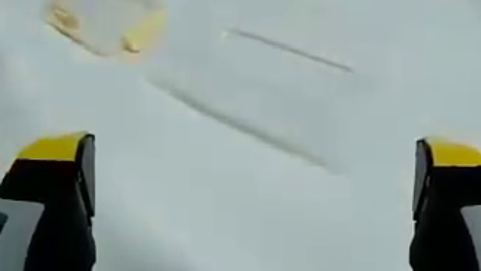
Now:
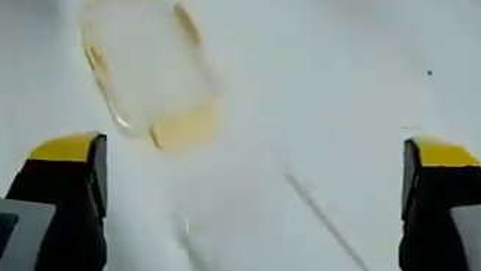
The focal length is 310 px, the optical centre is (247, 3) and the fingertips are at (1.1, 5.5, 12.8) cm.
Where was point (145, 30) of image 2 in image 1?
out of view
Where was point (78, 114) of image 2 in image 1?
[68, 66]
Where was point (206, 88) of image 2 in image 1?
[150, 9]
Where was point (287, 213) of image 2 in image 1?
[247, 51]
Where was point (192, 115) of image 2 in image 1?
[147, 25]
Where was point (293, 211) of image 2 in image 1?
[251, 50]
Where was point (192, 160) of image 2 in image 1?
[159, 48]
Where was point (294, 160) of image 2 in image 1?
[240, 22]
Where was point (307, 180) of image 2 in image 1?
[256, 30]
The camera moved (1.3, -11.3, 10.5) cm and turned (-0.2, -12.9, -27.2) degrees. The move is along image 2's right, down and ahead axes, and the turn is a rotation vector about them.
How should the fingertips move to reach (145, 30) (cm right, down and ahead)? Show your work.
In image 1: out of view, so can't triangulate
Estimated depth ≈ 33.1 cm
Right of the camera ≈ -11.3 cm
Down from the camera ≈ 2.9 cm
From the fingertips = (right, down, depth) − fingertips = (-11.3, 2.9, 33.1) − (1.1, 5.5, 12.8) = (-12.4, -2.6, 20.3) cm
Between the fingers? no
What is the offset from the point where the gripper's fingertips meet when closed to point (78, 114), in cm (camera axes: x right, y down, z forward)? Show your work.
In image 1: (68, 66)
Lens distortion: too large to triangulate
Estimated depth ≈ 22.7 cm
Right of the camera ≈ -14.6 cm
Down from the camera ≈ 9.6 cm
From the fingertips = (right, down, depth) − fingertips = (-14.6, 9.6, 22.7) − (1.1, 5.5, 12.8) = (-15.7, 4.1, 9.9) cm
Between the fingers? no
